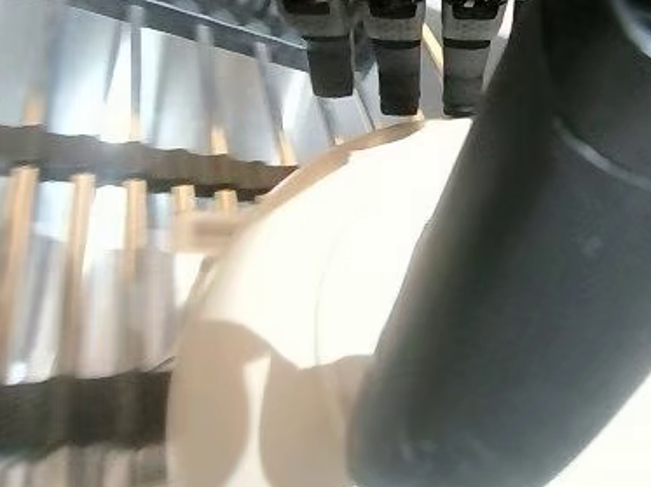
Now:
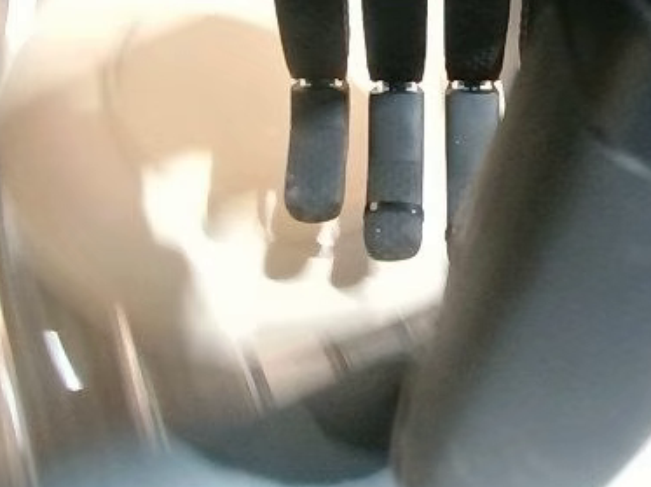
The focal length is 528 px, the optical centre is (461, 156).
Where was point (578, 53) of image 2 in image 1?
on the gripper
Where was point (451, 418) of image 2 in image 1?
on the gripper
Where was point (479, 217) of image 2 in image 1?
on the gripper
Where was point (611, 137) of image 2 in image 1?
on the gripper
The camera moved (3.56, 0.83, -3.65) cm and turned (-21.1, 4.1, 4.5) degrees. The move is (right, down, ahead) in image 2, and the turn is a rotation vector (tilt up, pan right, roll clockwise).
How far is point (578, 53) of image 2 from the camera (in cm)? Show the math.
In image 1: it moves with the camera, so can't triangulate
Estimated depth ≈ 4.9 cm
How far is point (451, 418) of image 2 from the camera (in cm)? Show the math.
In image 1: it moves with the camera, so can't triangulate
Estimated depth ≈ 7.3 cm
